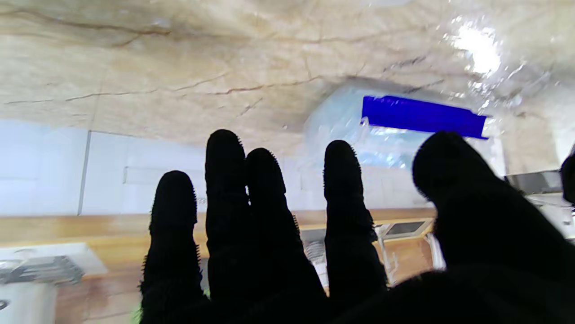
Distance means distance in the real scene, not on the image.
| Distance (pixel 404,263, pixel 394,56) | 65 cm |
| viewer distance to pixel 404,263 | 68 cm |
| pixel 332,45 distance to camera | 19 cm |
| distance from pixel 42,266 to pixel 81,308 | 8 cm |
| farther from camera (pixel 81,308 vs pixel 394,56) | pixel 81,308 |
